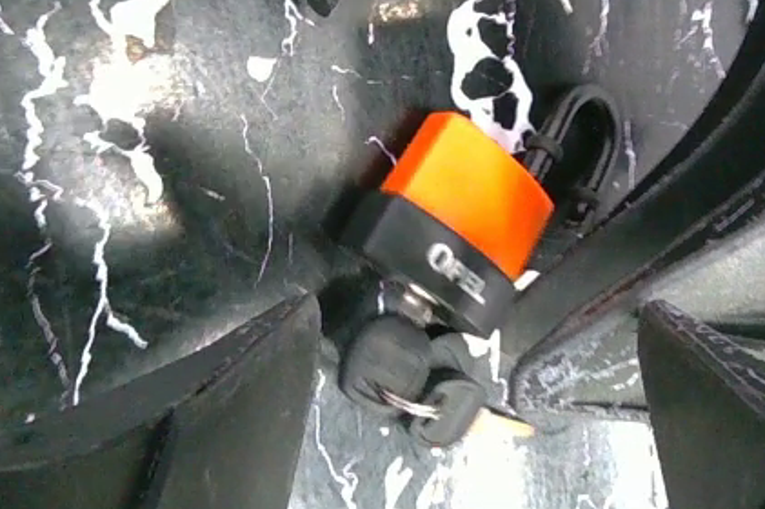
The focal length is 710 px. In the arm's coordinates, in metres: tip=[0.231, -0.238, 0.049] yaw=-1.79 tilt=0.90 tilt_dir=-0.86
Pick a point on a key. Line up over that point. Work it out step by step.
Key: pixel (417, 379)
Where the gripper would land: (431, 295)
Gap right in the picture ≈ 0.001 m
Gap up in the picture ≈ -0.024 m
Picture right, in the arm's axes = (cos(yaw), sin(yaw)) = (cos(-1.79), sin(-1.79)) = (-0.217, -0.976)
Picture up, in the arm's axes = (-sin(yaw), cos(yaw)) = (0.976, -0.217)
Move = gap right × picture right + gap up × picture up = 0.001 × (-0.217, -0.976) + (-0.024) × (0.976, -0.217) = (-0.024, 0.004) m
New position = tip + move = (0.231, -0.238) + (-0.024, 0.004) = (0.207, -0.234) m
Distance to move = √((-0.024)² + 0.004²) = 0.024 m
Already lined up (within 0.02 m)? 0.024 ≥ 0.02, so no
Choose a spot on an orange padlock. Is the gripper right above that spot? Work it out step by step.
Orange padlock: pixel (458, 228)
Where the gripper would land: (431, 295)
Gap right in the picture ≈ 0.009 m
Gap up in the picture ≈ 0.013 m
Picture right, in the arm's axes = (cos(yaw), sin(yaw)) = (cos(-1.79), sin(-1.79)) = (-0.217, -0.976)
Picture up, in the arm's axes = (-sin(yaw), cos(yaw)) = (0.976, -0.217)
Move = gap right × picture right + gap up × picture up = 0.009 × (-0.217, -0.976) + 0.013 × (0.976, -0.217) = (0.011, -0.012) m
New position = tip + move = (0.231, -0.238) + (0.011, -0.012) = (0.242, -0.250) m
Distance to move = √(0.011² + (-0.012)²) = 0.016 m
Lined up (within 0.02 m)? 0.016 < 0.02, so yes
